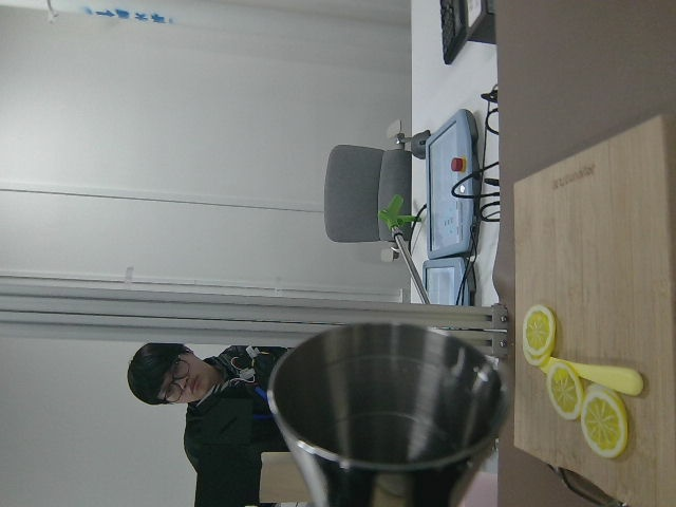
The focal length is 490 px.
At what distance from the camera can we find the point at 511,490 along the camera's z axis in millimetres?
633

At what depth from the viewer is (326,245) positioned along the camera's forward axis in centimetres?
258.0

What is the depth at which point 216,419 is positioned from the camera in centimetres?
117.6

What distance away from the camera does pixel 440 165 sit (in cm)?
112.6

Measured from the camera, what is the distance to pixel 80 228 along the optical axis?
2406 millimetres

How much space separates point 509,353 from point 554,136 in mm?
279

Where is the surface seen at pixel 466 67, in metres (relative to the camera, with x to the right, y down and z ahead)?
(0.278, -0.412, 1.068)

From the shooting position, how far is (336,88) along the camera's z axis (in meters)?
2.658

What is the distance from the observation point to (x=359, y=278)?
8.503 ft

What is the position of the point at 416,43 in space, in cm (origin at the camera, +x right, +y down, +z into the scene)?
(22.5, -61.1, 141.0)

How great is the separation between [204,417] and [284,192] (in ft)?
5.184

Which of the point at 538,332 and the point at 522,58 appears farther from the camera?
the point at 522,58

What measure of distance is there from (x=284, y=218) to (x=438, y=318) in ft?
6.505

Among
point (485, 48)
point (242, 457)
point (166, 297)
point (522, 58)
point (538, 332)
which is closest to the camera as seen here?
point (538, 332)

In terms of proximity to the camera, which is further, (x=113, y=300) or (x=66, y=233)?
(x=66, y=233)

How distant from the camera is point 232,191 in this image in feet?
8.293

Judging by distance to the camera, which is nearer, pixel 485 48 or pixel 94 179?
pixel 485 48

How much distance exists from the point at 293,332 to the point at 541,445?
1.025 feet

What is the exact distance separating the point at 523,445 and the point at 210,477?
82.5 cm

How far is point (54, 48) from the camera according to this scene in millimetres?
2452

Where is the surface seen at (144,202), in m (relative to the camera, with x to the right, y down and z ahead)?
(-0.972, -0.271, 2.459)

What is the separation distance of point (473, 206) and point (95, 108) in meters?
2.206

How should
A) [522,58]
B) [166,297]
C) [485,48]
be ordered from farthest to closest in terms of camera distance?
1. [485,48]
2. [522,58]
3. [166,297]
